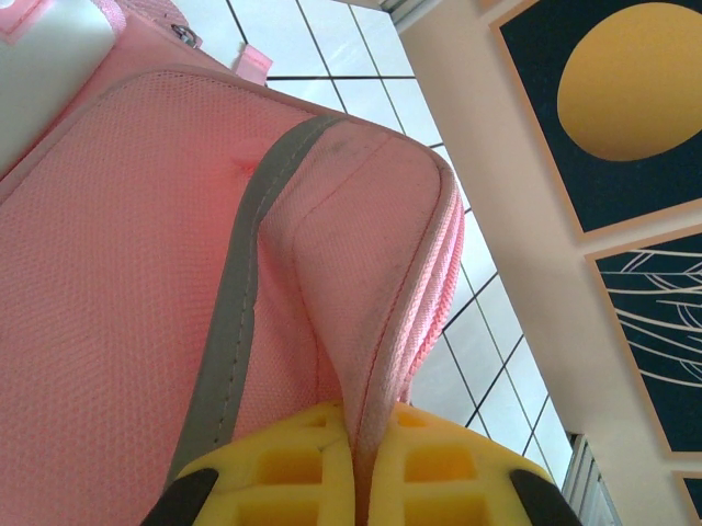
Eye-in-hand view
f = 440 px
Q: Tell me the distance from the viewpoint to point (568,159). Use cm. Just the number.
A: 59.3
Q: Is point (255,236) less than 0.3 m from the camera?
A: yep
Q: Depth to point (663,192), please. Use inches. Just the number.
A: 21.4
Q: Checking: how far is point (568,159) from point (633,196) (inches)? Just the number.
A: 3.7
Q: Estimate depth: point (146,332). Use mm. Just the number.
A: 128
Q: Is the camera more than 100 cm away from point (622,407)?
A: nope
